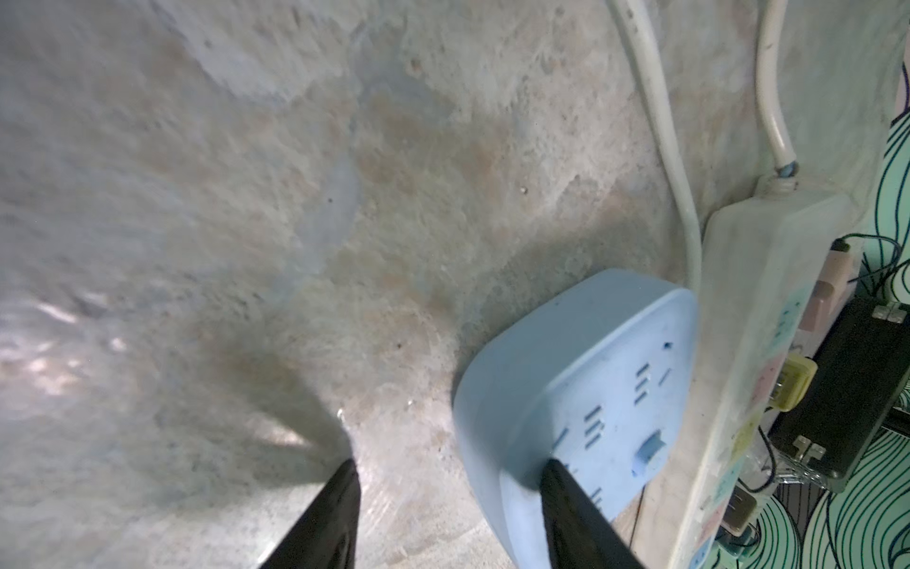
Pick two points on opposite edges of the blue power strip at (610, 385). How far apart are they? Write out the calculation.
Physical size ≈ 10.1 cm
Edges: (473, 490), (696, 321)
Apparent size = √((696 − 473)² + (490 − 321)²) = 280 px
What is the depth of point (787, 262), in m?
0.149
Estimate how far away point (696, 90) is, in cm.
12.4
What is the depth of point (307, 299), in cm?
7.5
